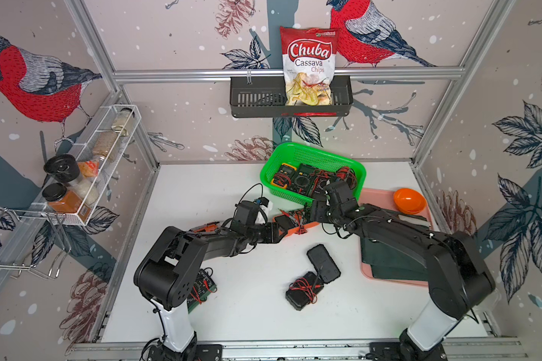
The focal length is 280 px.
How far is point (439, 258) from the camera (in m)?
0.466
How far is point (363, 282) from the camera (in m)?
0.892
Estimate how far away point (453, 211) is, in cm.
104.2
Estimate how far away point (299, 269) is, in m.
0.915
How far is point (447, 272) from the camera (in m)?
0.468
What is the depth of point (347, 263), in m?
0.926
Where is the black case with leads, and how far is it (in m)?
(303, 291), 0.820 m
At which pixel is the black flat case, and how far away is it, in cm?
(324, 264), 88.7 cm
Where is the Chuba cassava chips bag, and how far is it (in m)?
(309, 78), 0.851 m
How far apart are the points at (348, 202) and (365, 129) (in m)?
0.576
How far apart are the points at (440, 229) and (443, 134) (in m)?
0.386
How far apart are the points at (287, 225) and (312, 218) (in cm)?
14.3
